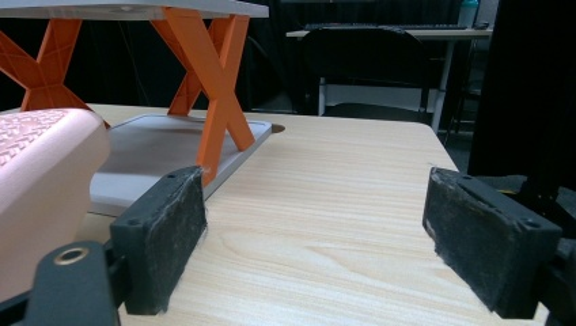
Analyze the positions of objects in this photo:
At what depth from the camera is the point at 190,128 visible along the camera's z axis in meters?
0.442

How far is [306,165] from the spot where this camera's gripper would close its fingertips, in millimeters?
234

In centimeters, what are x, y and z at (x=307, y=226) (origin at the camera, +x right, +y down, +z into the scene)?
(1.7, 5.2, 24.2)

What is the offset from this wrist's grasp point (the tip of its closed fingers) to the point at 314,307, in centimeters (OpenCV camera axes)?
(0.7, 7.8, 6.0)

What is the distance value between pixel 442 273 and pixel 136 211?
0.196m

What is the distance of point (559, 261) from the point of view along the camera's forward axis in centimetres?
6.1

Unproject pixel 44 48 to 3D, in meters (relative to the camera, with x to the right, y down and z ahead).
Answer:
(-0.283, -0.133, 0.341)

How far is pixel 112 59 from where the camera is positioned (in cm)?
157.7

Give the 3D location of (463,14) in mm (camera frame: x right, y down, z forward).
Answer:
(1049, -882, 1741)

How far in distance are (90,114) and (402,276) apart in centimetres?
20.9

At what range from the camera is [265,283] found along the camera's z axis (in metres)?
0.188

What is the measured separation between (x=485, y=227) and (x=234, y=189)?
24.8 centimetres

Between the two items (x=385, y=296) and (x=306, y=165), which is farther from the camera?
(x=306, y=165)

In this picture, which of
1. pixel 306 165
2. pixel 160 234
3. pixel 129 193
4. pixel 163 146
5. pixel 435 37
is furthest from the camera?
pixel 435 37

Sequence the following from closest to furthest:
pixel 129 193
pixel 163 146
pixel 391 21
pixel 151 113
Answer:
pixel 129 193 < pixel 163 146 < pixel 151 113 < pixel 391 21

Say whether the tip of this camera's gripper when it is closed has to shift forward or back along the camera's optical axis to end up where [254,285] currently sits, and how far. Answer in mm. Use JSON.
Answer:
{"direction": "forward", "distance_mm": 74}

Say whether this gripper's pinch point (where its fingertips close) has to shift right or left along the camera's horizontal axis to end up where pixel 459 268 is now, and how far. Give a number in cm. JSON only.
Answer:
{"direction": "right", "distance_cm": 3.7}

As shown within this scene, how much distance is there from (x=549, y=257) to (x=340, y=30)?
97.8cm

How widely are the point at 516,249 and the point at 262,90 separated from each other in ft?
7.324

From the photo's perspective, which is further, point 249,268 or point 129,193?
point 129,193

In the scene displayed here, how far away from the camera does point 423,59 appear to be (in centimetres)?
90.7

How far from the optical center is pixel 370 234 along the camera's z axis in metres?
0.232

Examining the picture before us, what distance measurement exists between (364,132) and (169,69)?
1612mm

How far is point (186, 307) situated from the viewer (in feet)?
0.565

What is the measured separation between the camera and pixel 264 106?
2.279m

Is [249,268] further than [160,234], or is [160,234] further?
[249,268]

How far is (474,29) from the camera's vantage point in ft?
5.116
